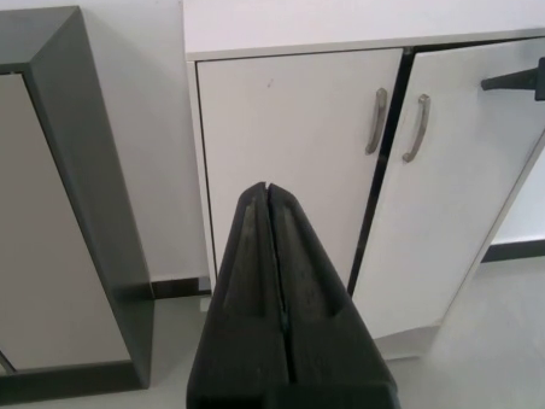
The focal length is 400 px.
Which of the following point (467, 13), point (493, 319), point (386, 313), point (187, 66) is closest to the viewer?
point (187, 66)

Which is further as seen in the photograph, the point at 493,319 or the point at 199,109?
the point at 493,319

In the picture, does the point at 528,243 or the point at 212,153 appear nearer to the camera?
the point at 212,153

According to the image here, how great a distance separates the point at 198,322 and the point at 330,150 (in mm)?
602

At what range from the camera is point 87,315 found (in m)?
0.604

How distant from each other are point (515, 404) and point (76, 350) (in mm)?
849

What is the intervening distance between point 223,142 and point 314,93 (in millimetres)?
114

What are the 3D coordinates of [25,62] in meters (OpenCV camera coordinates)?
(-0.246, -0.143, 0.374)

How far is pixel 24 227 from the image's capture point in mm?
481

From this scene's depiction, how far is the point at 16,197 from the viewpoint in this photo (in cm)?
45.3

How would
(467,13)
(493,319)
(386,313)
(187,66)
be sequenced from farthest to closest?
(493,319)
(386,313)
(467,13)
(187,66)

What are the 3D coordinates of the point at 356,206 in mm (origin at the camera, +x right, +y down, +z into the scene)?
(113, 4, 553)

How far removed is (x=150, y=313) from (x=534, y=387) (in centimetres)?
82.4

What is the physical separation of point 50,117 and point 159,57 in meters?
0.254

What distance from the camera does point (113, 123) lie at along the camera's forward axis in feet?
2.192

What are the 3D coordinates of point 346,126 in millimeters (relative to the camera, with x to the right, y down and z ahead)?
(85, -91, 472)

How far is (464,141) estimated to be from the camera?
1.722 ft

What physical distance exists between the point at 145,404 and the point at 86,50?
0.662 meters

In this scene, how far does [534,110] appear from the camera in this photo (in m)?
0.518

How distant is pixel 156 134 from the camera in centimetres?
69.4

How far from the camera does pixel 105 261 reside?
57.2 centimetres

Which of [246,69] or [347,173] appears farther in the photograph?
[347,173]

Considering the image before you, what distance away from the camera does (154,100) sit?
65.7 centimetres
